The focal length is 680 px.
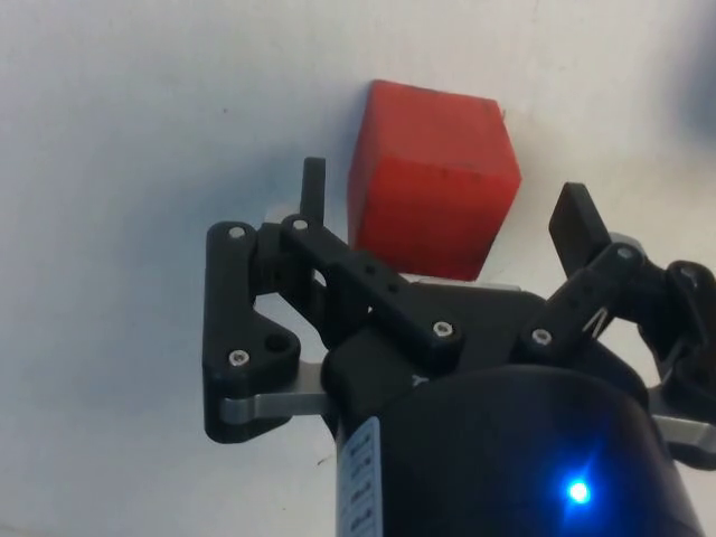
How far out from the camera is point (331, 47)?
0.24 m

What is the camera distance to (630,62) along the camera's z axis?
9.83 inches

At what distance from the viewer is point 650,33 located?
242 millimetres

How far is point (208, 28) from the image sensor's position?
0.24 metres

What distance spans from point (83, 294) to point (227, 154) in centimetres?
10.7

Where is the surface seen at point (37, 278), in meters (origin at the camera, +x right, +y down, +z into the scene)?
(-0.147, -0.001, 0.312)

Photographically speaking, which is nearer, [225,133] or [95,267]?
[225,133]

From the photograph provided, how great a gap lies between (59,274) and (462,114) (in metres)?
0.19

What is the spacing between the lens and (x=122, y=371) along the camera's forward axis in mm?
360

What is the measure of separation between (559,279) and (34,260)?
0.790ft

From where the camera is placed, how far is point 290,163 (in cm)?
27.5

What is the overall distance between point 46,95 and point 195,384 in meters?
0.17

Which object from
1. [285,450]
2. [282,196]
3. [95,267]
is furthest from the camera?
[285,450]

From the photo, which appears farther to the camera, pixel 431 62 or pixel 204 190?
pixel 204 190

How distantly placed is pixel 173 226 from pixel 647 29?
0.20 metres

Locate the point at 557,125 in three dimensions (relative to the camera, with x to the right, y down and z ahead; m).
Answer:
(0.077, -0.060, 0.267)

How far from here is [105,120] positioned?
0.26 meters

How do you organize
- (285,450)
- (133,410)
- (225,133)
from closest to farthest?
(225,133) < (133,410) < (285,450)

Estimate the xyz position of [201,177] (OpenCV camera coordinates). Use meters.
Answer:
(-0.064, -0.042, 0.278)

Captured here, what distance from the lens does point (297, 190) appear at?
28.4 centimetres

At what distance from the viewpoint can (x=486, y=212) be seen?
0.23 meters

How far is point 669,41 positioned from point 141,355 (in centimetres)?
27.6

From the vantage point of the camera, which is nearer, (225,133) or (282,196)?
(225,133)
